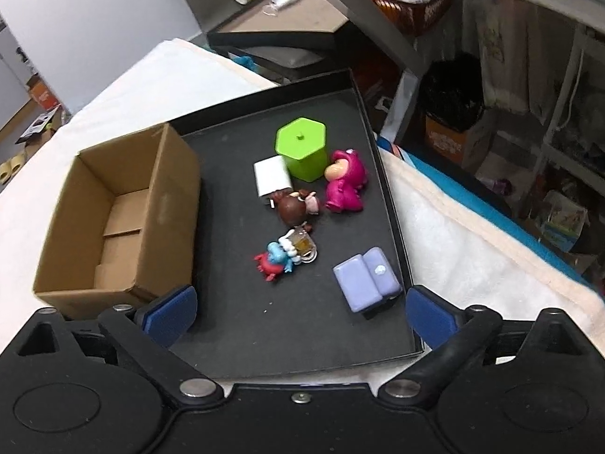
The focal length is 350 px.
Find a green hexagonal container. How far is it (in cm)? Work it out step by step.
Position in the image: (302, 148)
Opposite edges: (298, 117), (304, 181)
Size in the image = √((304 - 298)² + (181 - 117)²) = 64 px
True size ≈ 7.3 cm
Distance from the camera = focal length × true size / size in the image = 350 × 7.3 / 64 = 39.9 cm
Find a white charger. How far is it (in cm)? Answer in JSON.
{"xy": [271, 176], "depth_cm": 39.5}
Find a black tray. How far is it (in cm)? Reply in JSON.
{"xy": [291, 335], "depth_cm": 31.5}
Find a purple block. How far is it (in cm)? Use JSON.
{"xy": [367, 279], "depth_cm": 28.4}
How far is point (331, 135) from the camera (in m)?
0.433
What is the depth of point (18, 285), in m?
0.449
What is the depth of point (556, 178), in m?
0.689
